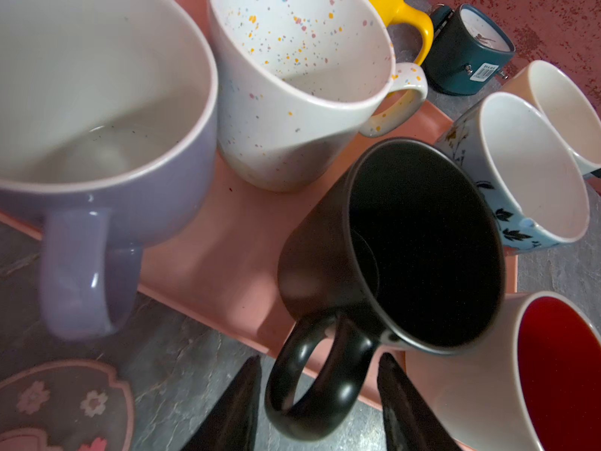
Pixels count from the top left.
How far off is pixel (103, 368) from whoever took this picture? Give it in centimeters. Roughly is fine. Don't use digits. thirteen centimetres
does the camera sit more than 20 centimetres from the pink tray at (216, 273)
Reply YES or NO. NO
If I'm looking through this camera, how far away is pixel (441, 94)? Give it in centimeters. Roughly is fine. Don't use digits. thirty centimetres
